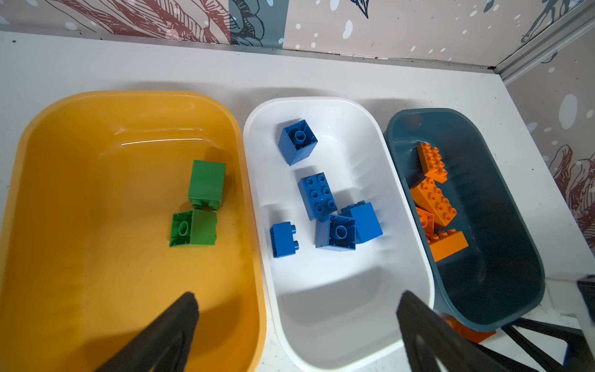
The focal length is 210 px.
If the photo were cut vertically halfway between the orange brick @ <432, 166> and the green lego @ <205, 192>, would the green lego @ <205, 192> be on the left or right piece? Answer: left
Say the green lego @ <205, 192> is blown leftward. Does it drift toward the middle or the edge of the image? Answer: the edge
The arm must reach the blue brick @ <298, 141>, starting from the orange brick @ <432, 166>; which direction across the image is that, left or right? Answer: left
